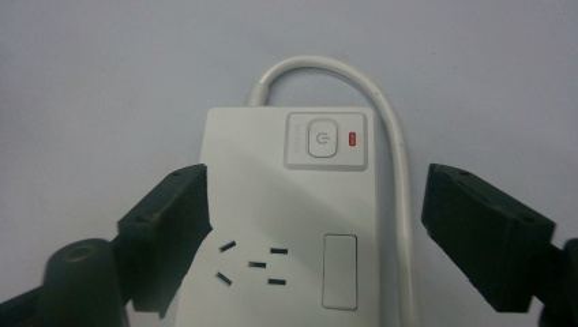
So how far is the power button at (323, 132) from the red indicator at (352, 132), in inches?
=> Approximately 0.5 inches
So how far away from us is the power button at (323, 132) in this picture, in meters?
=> Approximately 0.141 meters
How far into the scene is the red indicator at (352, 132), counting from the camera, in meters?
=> Approximately 0.139 meters
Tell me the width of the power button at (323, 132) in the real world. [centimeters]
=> Approximately 1.3 centimeters
